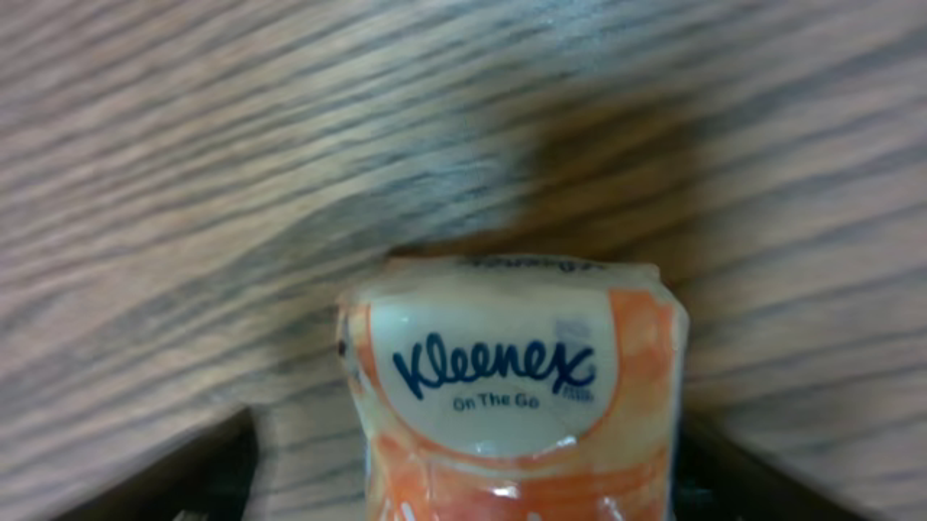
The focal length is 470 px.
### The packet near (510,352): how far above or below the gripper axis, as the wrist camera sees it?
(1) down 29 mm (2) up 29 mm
2

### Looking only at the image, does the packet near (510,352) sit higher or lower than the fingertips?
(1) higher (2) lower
1

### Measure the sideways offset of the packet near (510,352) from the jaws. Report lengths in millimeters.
right 8 mm

